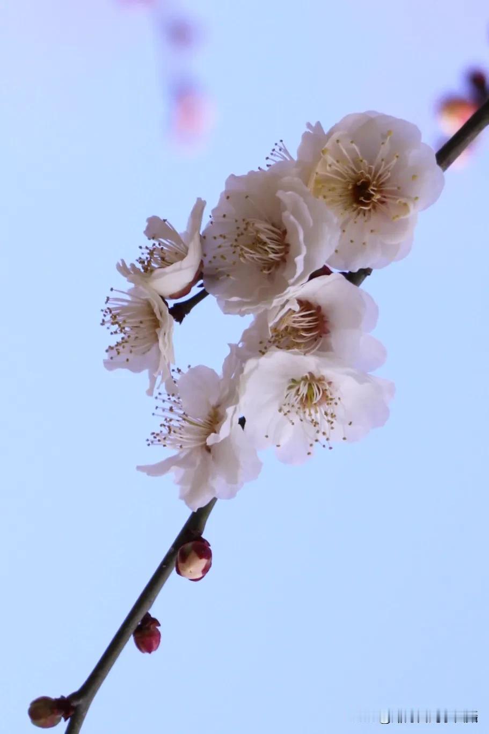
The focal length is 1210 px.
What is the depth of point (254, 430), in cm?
19.9
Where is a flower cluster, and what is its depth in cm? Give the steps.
Location: (285, 303)
Opposite edges: (190, 575), (388, 116)
Apparent size = sqrt((388 - 190)^2 + (575 - 116)^2) = 500 px
Actual size ≈ 8.3 cm
Depth = focal length * actual size / apparent size = 1210 * 8.3 / 500 = 20.1 cm
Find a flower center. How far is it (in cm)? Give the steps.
Location: (357, 180)
Opposite edges: (317, 166), (407, 200)
Apparent size = sqrt((407 - 317)^2 + (200 - 166)^2) = 96 px
Actual size ≈ 1.6 cm
Depth = focal length * actual size / apparent size = 1210 * 1.6 / 96 = 20.2 cm
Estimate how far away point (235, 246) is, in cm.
20.2
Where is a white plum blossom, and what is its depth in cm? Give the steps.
Location: (370, 185)
Opposite edges: (357, 114), (386, 264)
Apparent size = sqrt((386 - 357)^2 + (264 - 114)^2) = 153 px
Actual size ≈ 2.5 cm
Depth = focal length * actual size / apparent size = 1210 * 2.5 / 153 = 19.8 cm
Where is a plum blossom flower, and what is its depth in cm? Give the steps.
Location: (308, 403)
Opposite edges: (239, 403), (386, 403)
Apparent size = 386 - 239 = 147 px
Actual size ≈ 2.4 cm
Depth = focal length * actual size / apparent size = 1210 * 2.4 / 147 = 19.8 cm
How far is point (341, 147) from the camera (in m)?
0.199
